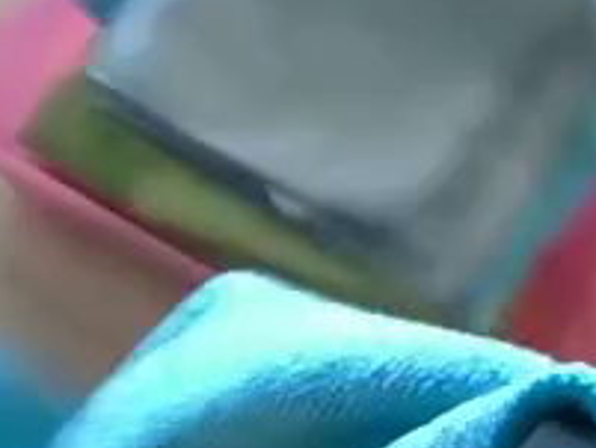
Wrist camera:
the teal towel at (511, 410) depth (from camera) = 102 millimetres
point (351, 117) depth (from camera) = 356 millimetres
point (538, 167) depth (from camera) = 364 millimetres
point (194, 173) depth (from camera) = 370 millimetres
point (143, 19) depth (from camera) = 371 millimetres
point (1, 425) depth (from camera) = 379 millimetres
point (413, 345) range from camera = 125 millimetres
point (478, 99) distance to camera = 359 millimetres
